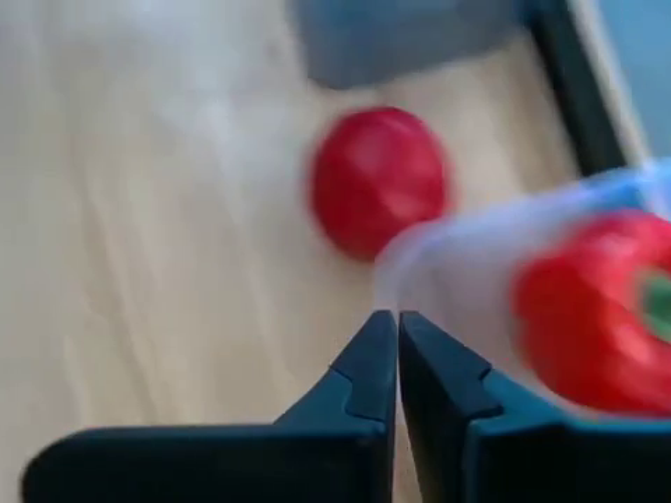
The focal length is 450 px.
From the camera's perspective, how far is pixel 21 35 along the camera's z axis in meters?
0.241

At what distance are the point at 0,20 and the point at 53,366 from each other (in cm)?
18.0

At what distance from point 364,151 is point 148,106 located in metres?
0.128

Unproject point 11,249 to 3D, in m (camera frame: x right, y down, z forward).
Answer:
(-0.156, -0.001, 0.226)

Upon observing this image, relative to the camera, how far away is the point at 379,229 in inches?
7.22

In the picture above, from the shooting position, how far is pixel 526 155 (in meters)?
0.242

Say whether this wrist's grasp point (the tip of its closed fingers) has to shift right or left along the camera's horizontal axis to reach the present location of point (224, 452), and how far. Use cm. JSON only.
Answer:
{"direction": "left", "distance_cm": 2.5}

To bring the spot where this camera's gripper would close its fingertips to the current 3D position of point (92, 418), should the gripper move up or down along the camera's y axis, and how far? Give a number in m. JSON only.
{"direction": "down", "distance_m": 0.059}

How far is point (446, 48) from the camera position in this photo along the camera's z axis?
249mm

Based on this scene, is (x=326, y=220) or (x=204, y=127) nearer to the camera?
(x=326, y=220)

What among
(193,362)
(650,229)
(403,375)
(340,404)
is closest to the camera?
(340,404)

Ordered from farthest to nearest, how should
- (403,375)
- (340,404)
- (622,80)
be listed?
(622,80) → (403,375) → (340,404)

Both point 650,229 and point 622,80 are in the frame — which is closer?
point 650,229

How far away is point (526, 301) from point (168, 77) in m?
0.208

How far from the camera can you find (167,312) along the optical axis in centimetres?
22.5

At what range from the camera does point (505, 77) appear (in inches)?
9.72

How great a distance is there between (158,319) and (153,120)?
0.101 meters

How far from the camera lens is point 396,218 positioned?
0.180m

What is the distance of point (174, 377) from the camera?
0.724 ft

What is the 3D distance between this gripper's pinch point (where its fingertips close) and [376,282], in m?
0.122

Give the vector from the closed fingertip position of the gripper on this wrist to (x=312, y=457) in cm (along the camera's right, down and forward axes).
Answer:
(-1.8, -0.3, -7.4)

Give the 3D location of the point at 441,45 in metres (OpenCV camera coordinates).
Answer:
(0.059, -0.115, 0.249)

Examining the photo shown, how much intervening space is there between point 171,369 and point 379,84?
0.592 feet

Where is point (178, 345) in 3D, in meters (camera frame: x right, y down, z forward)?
(-0.076, 0.046, 0.223)

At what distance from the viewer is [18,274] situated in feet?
0.737

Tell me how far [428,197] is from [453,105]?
88 mm

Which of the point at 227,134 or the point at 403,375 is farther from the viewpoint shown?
the point at 227,134
